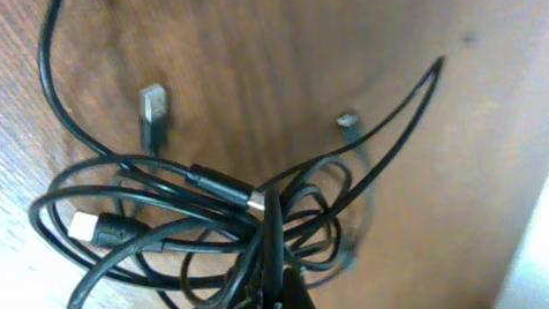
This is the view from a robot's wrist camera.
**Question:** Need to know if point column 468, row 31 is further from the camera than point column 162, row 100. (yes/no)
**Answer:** Yes

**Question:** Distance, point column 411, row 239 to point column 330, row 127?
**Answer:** Roughly 9in

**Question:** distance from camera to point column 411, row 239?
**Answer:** Roughly 16in

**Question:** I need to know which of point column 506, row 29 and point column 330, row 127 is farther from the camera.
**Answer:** Point column 506, row 29

